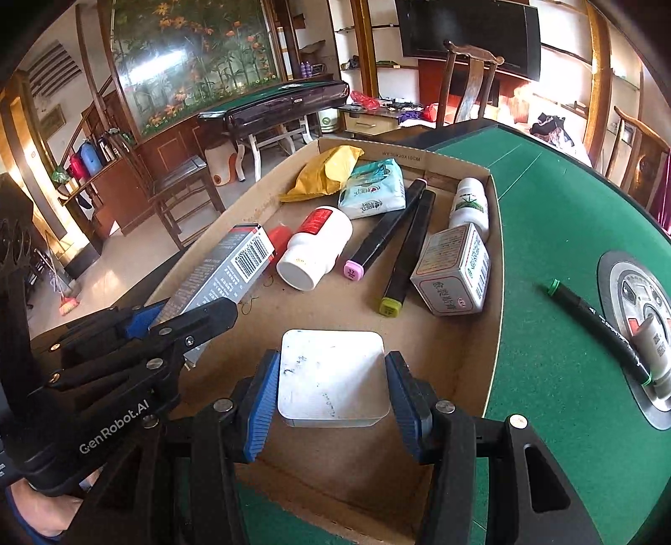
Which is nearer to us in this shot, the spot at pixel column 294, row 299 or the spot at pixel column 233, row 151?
the spot at pixel column 294, row 299
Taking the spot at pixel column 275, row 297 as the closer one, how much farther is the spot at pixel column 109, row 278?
1.398 m
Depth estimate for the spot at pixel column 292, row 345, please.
0.120 m
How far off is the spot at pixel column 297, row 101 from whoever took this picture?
1.241 m
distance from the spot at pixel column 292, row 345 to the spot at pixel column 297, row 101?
1.624 m
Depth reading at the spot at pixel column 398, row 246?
0.191 m
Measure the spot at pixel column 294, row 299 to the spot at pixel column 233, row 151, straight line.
2.386 m
